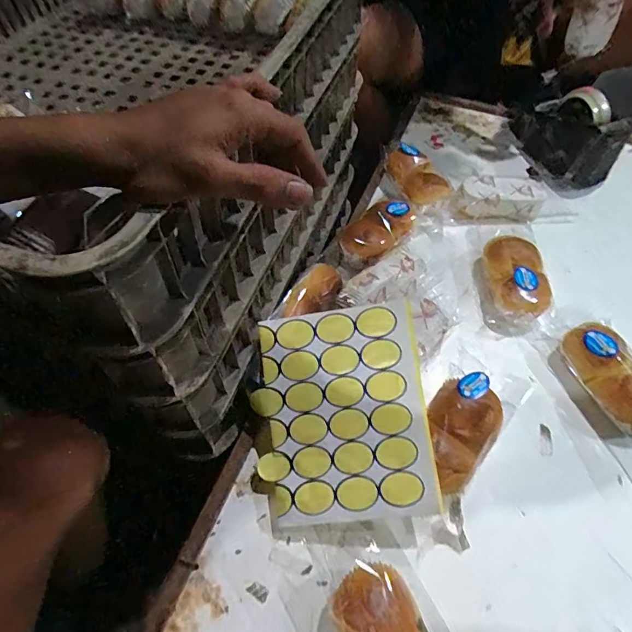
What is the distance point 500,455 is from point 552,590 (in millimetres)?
131

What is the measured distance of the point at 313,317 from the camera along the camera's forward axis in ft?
1.54

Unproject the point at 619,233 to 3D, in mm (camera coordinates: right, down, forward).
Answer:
(486, -132, 686)

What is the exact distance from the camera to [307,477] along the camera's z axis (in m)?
0.45

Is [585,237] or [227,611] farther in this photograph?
[585,237]

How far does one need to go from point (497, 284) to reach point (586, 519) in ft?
0.95

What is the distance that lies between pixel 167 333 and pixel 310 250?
0.41 metres

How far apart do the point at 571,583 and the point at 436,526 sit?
0.447ft

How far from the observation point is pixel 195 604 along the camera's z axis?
0.41 m

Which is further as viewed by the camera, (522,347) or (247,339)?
(522,347)

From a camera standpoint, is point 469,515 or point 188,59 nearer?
point 469,515

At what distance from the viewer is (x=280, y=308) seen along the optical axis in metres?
0.51

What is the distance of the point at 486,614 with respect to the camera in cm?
40.7

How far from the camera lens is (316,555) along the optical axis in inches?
17.11

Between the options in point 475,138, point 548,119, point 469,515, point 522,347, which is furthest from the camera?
point 475,138

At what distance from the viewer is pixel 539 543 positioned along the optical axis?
0.44 metres

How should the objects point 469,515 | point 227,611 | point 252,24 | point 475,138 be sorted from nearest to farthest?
point 227,611 → point 469,515 → point 252,24 → point 475,138

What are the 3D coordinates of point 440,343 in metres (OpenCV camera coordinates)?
(0.160, 0.035, 0.549)

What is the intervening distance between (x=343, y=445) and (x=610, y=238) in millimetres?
557

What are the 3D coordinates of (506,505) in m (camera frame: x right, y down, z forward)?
(0.204, 0.203, 0.459)

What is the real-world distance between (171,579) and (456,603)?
0.909ft

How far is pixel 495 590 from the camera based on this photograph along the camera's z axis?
419 mm

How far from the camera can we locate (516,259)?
1.950 ft
